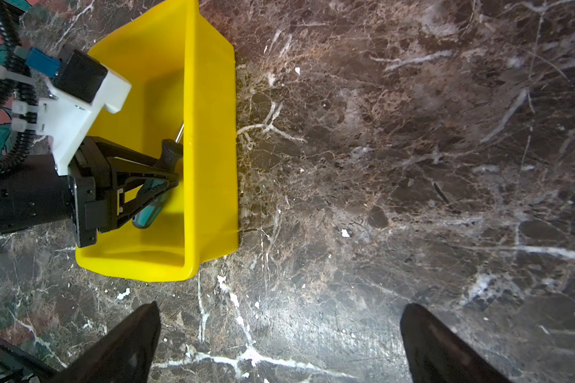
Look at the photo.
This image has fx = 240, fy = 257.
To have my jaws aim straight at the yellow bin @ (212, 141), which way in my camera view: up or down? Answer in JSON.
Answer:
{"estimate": "up"}
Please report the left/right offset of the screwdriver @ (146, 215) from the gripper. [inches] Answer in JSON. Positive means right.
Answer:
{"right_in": -5.8}
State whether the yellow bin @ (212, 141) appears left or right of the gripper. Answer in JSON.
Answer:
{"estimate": "left"}
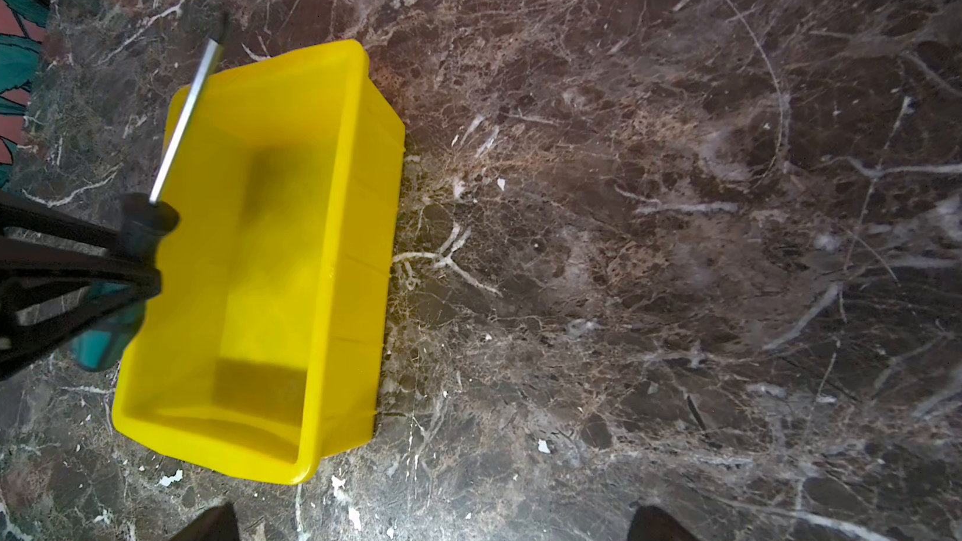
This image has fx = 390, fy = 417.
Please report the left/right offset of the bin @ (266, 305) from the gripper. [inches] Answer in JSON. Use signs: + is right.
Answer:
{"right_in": -5.1}
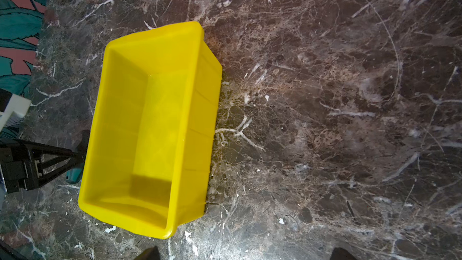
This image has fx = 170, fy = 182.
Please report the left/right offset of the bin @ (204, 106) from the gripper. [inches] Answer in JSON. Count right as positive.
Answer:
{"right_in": -2.0}
